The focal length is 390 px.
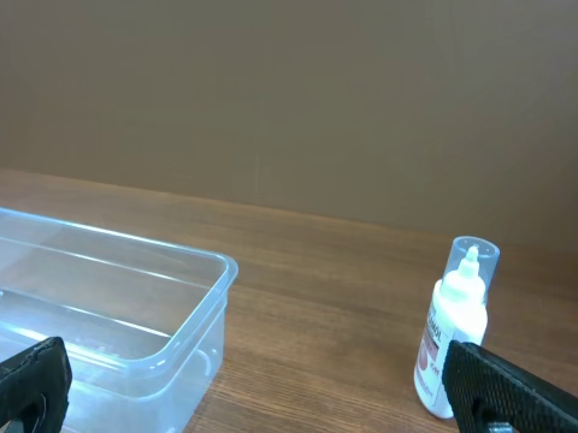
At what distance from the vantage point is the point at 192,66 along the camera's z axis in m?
0.601

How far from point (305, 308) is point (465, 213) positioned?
315 millimetres

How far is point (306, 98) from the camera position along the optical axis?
0.580 m

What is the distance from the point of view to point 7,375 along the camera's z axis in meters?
0.069

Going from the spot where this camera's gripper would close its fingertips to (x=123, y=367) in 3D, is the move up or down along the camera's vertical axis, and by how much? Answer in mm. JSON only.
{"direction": "down", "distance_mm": 44}

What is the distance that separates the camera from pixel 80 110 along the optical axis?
682 mm

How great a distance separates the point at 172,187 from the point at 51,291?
338 millimetres

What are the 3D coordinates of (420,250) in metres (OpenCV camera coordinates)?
(0.185, 0.048, 0.561)

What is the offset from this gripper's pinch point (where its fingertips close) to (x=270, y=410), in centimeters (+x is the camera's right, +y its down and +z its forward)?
(-0.9, 11.6, 20.7)

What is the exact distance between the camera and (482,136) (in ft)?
1.790

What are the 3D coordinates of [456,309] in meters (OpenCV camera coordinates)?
(0.115, 0.064, 0.274)

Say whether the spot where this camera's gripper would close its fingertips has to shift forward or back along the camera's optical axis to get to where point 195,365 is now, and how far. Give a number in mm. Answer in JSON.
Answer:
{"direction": "forward", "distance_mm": 171}

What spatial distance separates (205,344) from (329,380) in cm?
12.1

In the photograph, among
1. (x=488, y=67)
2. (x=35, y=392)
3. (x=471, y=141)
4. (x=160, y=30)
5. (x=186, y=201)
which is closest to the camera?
(x=35, y=392)

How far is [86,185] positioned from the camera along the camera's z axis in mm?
716

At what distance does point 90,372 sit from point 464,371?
0.192 meters

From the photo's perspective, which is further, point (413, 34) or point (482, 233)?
point (482, 233)

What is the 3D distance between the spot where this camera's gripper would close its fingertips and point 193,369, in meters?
0.193

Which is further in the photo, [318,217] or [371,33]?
[318,217]

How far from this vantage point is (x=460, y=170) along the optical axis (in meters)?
0.570

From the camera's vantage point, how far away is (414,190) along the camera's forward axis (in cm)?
59.8

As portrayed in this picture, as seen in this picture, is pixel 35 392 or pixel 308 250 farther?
pixel 308 250

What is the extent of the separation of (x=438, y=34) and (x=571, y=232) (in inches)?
13.18

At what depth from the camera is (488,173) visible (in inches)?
22.17

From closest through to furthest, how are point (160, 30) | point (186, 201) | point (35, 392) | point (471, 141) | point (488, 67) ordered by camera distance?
point (35, 392)
point (488, 67)
point (471, 141)
point (160, 30)
point (186, 201)

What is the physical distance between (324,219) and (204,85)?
0.286m

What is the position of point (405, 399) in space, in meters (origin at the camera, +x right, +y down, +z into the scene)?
(0.094, 0.149, 0.321)
